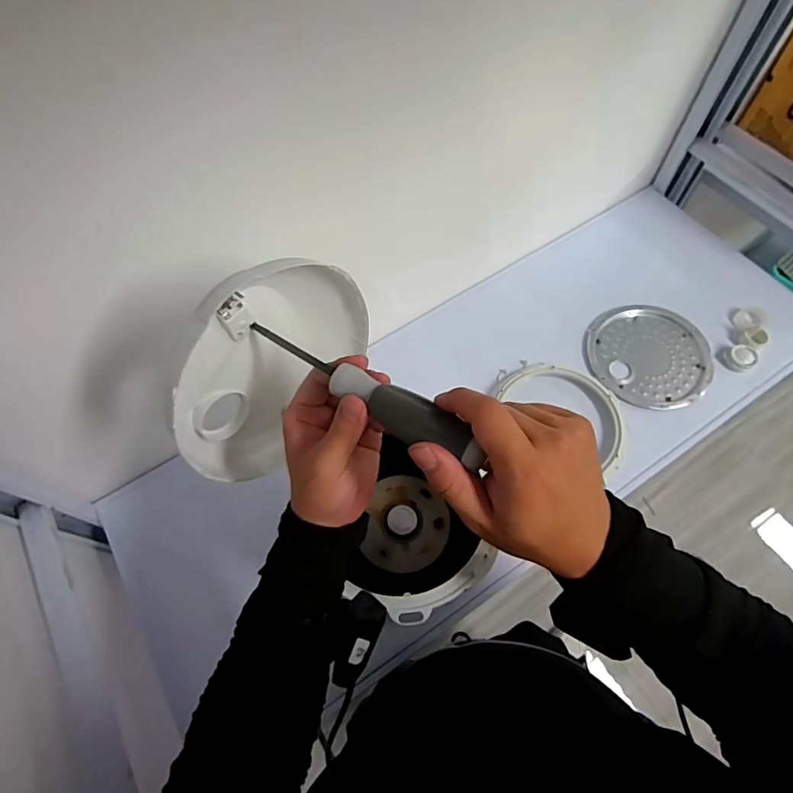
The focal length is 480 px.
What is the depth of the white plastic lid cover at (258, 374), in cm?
41.4
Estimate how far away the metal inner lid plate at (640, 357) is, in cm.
75.2
